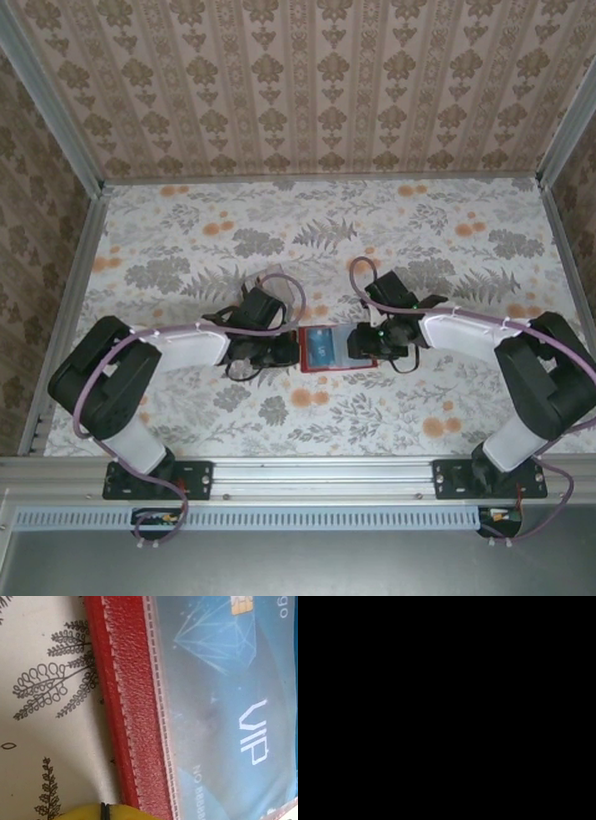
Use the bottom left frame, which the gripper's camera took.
How far off is the holder near x=113, y=657 from whoever took this picture in inches?
=> around 3.2 inches
Give me the direct distance from the holder near x=113, y=657 to point x=199, y=726. (in inches)
=> around 1.3 inches
need distance point x=74, y=729 to point x=172, y=614
(in inches)
=> around 1.5 inches
At what distance from the camera does point x=102, y=724 appear in inches?
=> around 3.6 inches
i need the depth for point x=82, y=617
(in inches)
=> around 3.2 inches
Give the depth of point x=172, y=614 relative to the camera. (in inches)
=> around 3.4 inches
How far back from the lens is point x=199, y=726 in inches?
=> around 3.9 inches
